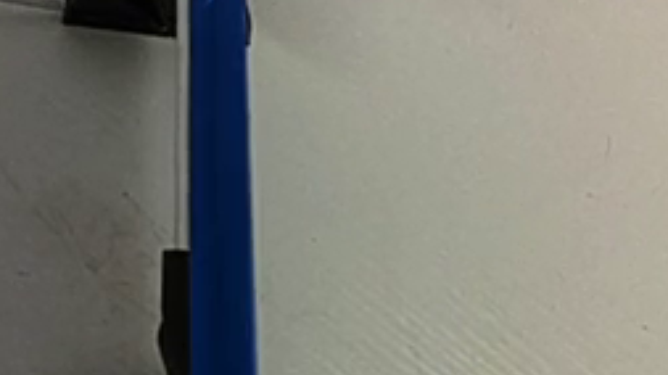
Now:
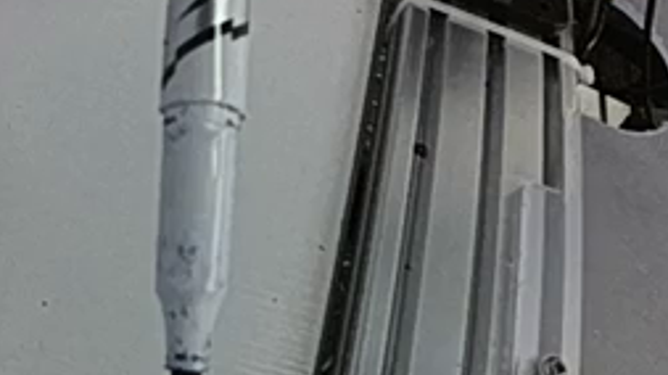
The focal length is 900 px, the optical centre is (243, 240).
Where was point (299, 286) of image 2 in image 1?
out of view
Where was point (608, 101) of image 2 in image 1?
out of view
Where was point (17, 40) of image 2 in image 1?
[631, 111]
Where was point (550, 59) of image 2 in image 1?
out of view
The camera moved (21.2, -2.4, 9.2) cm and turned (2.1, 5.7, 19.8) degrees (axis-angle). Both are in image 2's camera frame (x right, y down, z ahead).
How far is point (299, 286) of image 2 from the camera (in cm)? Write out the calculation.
Match in image 1: out of view, so can't triangulate
Estimated depth: about 32.3 cm
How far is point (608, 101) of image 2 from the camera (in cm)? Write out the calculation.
Match in image 1: out of view, so can't triangulate
Estimated depth: about 40.7 cm
